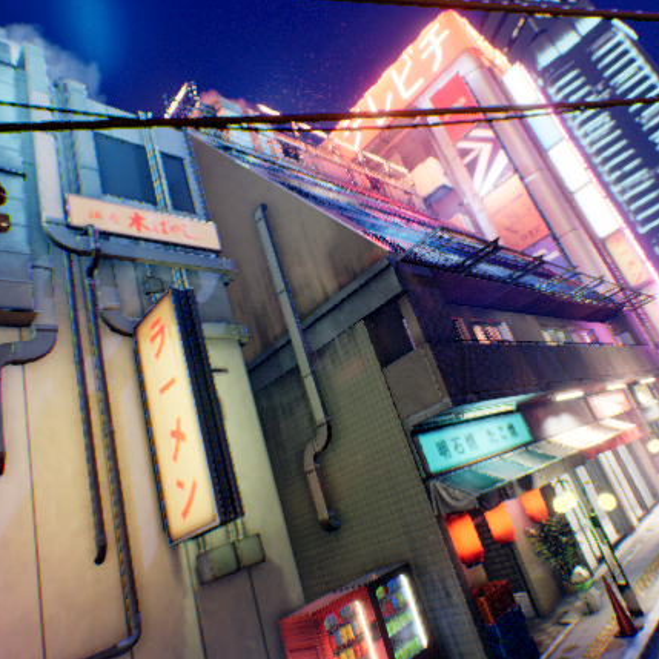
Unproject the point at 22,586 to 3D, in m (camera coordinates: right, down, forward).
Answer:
(-3.56, 2.97, 6.22)

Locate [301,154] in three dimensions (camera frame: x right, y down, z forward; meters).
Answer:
(-1.26, -8.47, 23.31)

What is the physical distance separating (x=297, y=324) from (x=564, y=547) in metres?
7.96

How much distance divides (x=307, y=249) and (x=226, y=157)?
4.66m

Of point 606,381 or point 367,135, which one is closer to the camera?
point 606,381

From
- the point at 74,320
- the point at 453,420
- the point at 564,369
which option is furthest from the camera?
the point at 564,369

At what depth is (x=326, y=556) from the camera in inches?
414

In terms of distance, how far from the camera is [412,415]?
358 inches

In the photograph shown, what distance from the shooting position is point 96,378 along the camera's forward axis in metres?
7.86

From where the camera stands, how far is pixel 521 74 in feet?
103

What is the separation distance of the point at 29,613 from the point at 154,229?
6.18 m

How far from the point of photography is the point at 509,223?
29.0 m

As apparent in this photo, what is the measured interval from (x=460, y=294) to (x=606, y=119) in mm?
80464

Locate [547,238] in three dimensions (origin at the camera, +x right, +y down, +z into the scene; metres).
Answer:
(12.68, -5.31, 27.31)

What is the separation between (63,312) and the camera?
8.02 meters

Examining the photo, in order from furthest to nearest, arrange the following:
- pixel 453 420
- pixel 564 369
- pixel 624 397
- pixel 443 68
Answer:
1. pixel 443 68
2. pixel 624 397
3. pixel 564 369
4. pixel 453 420

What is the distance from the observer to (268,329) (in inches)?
481

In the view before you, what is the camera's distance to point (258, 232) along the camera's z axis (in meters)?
12.6

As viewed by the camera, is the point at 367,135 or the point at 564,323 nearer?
the point at 564,323

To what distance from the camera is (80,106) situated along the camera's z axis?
9894mm

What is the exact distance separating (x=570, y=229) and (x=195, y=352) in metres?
26.4

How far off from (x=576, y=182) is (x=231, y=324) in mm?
27007
